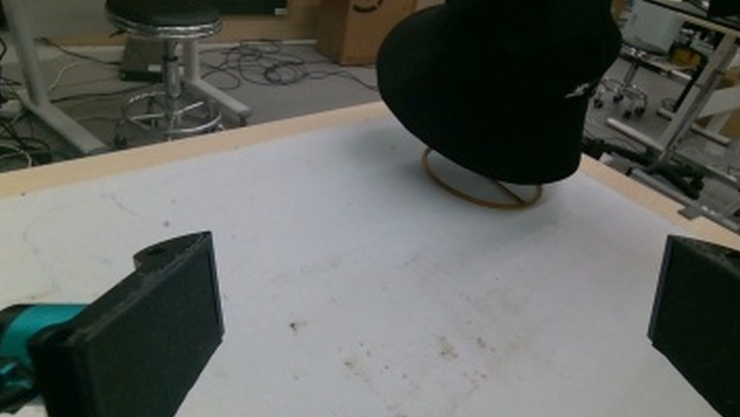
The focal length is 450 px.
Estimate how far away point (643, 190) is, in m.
0.647
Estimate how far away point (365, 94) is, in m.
2.484
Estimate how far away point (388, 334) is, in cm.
34.5
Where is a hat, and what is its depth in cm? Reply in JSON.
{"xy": [501, 71], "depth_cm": 44.6}
